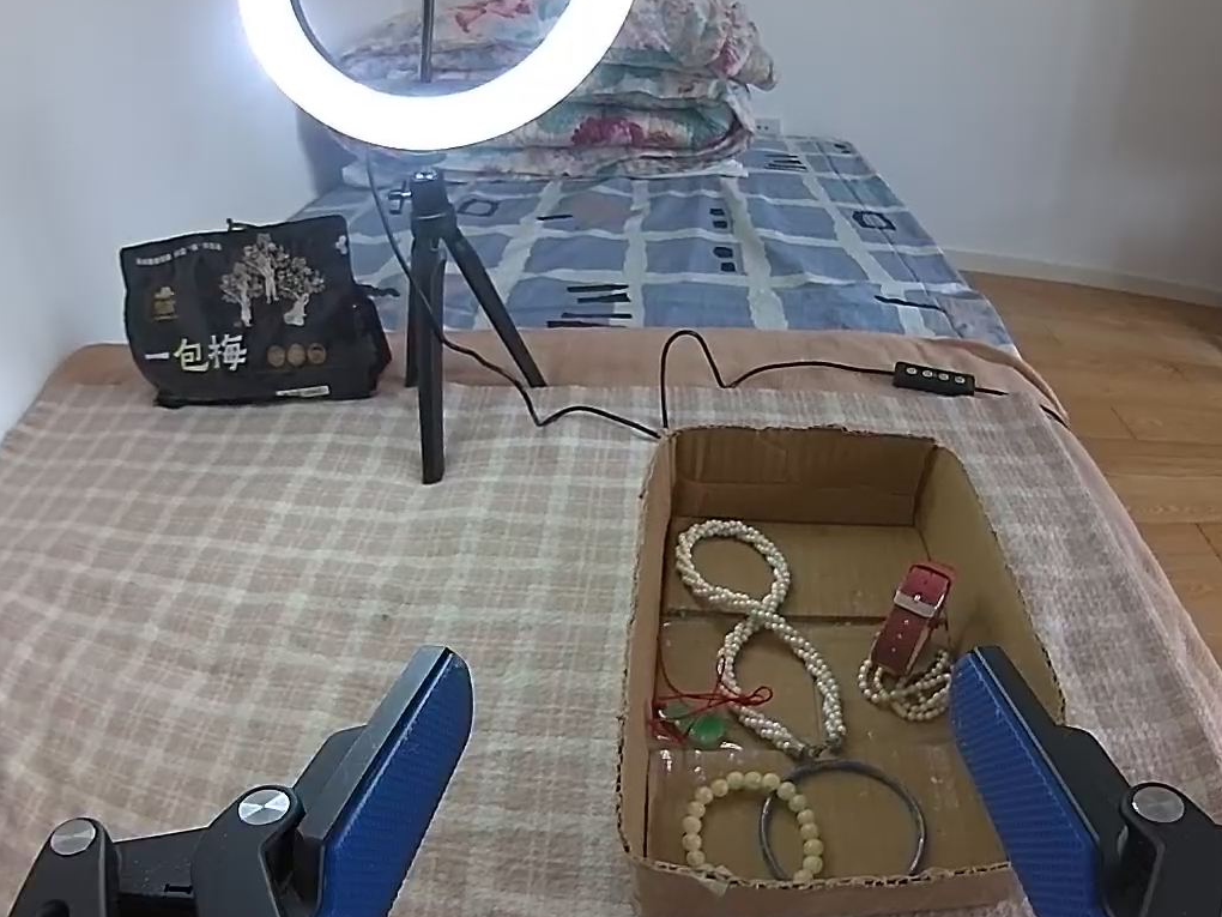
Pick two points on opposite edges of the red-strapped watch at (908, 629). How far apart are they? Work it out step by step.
Real size ≈ 5.3 cm
Opposite edges: (891, 674), (935, 565)
Size in pixels = √((935 - 891)² + (674 - 565)²) = 118 px
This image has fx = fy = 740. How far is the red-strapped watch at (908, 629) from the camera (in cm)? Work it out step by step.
Distance from the camera = focal length · real size / size in pixels = 740 · 5.3 / 118 = 33.2 cm
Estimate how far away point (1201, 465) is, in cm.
108.4
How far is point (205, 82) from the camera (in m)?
0.71
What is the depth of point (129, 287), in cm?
46.3
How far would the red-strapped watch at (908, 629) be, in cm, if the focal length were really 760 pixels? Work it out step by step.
Distance from the camera = focal length · real size / size in pixels = 760 · 5.3 / 118 = 34.1 cm
